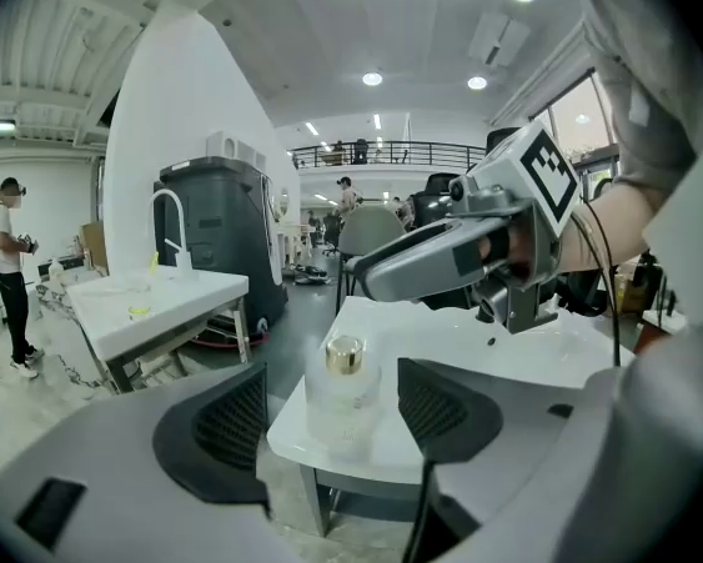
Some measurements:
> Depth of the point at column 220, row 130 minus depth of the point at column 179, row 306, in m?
approximately 1.3 metres
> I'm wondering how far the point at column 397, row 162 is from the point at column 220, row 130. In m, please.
approximately 5.2 metres
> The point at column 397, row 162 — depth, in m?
approximately 5.4 metres
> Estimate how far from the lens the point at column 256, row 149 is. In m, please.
approximately 2.5 metres
